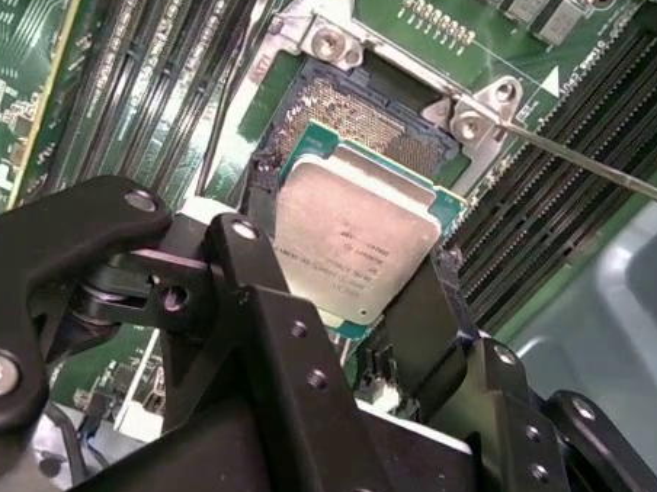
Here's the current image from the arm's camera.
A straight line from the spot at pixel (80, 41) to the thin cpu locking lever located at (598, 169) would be 12.1 cm long.
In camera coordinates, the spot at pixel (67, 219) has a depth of 8.9 cm.
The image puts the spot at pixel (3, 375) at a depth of 6.0 cm.
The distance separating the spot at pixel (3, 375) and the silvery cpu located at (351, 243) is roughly 9.7 cm.
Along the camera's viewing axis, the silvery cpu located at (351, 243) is 14.7 cm out.
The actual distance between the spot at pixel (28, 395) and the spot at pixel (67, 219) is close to 3.7 cm.
